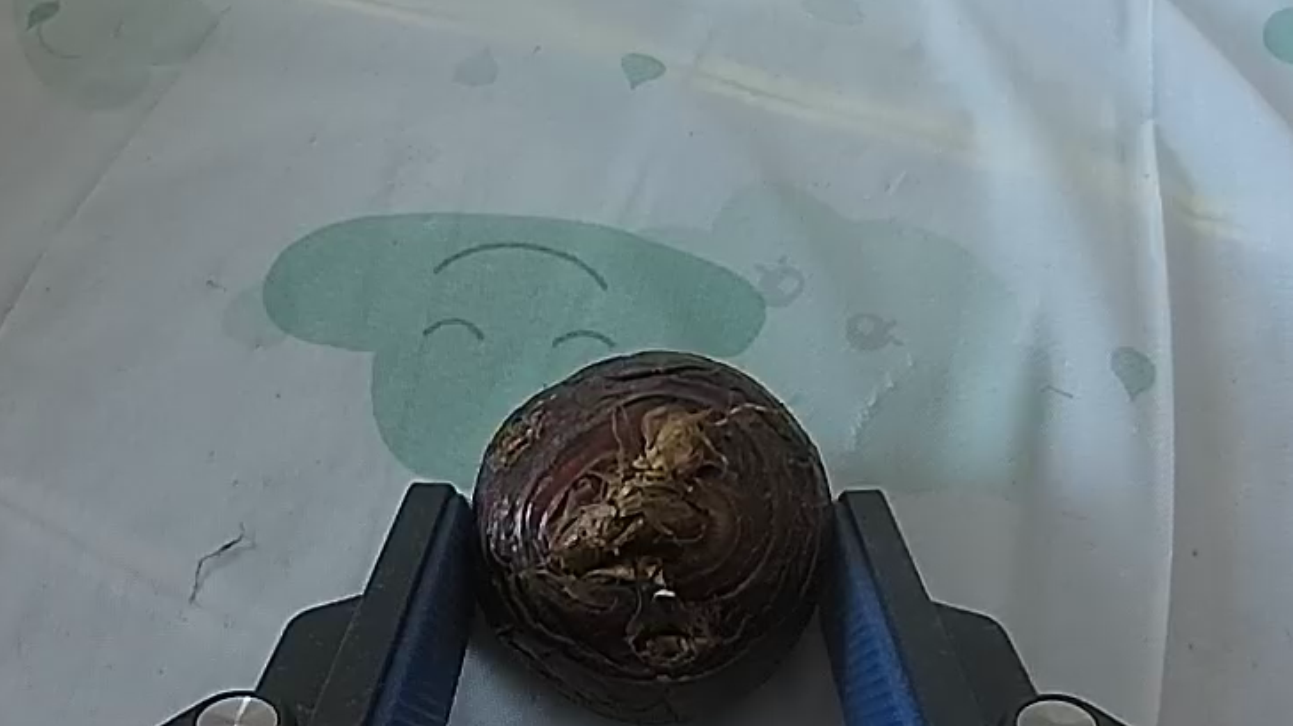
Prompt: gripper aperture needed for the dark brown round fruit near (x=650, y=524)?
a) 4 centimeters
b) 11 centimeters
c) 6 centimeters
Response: a

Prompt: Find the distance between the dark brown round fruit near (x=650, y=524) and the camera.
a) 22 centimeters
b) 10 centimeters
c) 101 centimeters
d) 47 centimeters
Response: b

